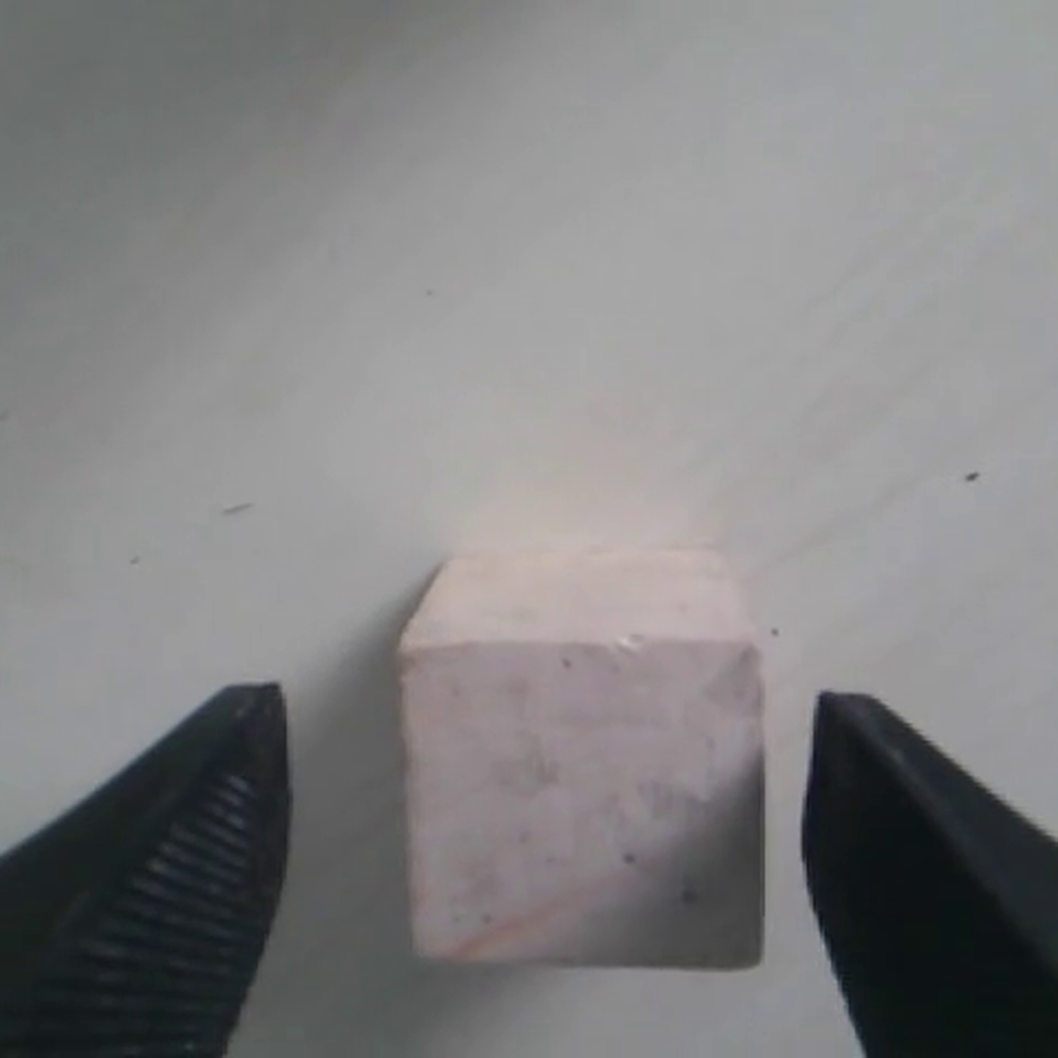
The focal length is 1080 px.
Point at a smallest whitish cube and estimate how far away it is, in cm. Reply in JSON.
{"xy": [585, 772], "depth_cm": 11.8}
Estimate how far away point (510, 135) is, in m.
0.144
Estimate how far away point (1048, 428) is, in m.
0.146
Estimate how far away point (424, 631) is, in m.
0.122
